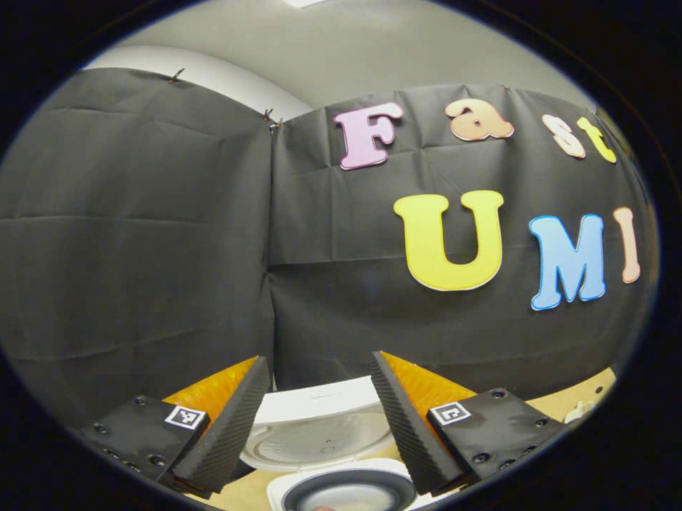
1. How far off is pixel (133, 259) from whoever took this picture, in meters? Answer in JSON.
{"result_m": 0.409}
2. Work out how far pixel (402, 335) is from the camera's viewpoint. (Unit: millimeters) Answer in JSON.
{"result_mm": 623}
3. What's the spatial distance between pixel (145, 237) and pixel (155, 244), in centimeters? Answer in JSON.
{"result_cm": 4.2}
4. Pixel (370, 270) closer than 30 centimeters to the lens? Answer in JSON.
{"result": false}
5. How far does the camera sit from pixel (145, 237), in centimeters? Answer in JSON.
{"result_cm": 44.6}
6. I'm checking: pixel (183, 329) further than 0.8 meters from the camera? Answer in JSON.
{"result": false}
